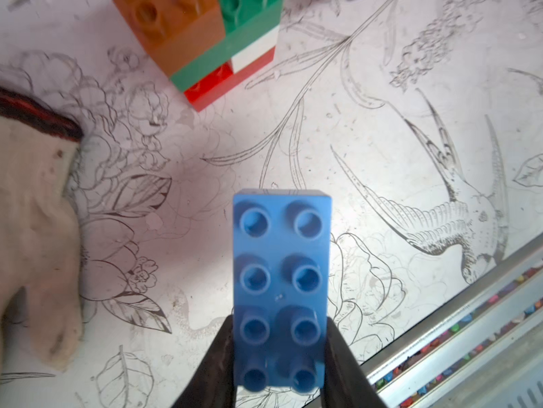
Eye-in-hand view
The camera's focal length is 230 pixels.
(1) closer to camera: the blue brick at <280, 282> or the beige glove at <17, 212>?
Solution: The blue brick
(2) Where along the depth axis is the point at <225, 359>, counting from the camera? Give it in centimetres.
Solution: 7.3 cm
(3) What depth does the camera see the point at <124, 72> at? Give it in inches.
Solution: 6.2 in
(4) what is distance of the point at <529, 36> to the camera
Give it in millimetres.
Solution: 173 mm
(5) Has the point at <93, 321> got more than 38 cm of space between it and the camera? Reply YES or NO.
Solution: NO
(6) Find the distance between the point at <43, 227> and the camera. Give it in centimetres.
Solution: 15.5 cm
